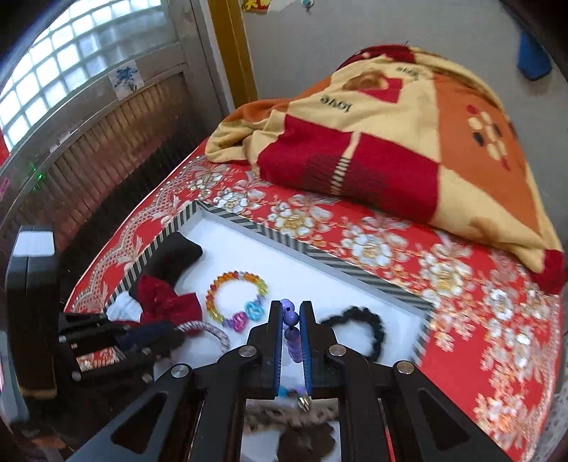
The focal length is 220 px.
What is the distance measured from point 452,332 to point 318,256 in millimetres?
182

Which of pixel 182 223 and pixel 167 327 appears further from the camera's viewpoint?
pixel 182 223

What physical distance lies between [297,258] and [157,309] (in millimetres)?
166

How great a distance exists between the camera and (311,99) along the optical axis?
1.025 ft

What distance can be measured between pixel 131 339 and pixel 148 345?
16 millimetres

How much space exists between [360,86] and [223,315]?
0.451 meters

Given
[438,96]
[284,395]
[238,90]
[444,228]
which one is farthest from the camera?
[238,90]

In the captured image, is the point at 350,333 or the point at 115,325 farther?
the point at 350,333

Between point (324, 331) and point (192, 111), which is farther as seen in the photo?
point (192, 111)

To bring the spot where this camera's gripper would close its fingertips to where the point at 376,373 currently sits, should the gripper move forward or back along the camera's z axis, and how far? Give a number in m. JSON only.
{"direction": "back", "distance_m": 0.063}

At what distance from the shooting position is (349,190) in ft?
0.901

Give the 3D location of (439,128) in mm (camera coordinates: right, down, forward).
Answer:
(255, -206, 254)

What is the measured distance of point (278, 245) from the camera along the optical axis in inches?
10.04

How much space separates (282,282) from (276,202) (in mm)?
130

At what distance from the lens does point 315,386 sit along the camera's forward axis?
6.4 centimetres

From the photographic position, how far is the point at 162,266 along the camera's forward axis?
22.8cm

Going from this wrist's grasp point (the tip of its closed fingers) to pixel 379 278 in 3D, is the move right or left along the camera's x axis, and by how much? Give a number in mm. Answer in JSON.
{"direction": "right", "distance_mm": 89}

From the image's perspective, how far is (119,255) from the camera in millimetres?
303

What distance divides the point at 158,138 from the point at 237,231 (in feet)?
1.352

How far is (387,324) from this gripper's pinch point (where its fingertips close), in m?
0.131

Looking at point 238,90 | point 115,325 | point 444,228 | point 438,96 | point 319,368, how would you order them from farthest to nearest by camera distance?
point 238,90 → point 438,96 → point 444,228 → point 115,325 → point 319,368

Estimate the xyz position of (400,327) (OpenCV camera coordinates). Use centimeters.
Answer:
(11.9, 7.8, 19.6)

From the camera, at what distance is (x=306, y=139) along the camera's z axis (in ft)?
1.054

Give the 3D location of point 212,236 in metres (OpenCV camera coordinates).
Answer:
(-0.102, -0.022, 0.291)

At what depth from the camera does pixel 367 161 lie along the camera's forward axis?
26.6 cm

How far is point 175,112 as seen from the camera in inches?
17.64

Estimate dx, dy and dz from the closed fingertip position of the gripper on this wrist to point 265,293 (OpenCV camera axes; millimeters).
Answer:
(-24, 8, 105)
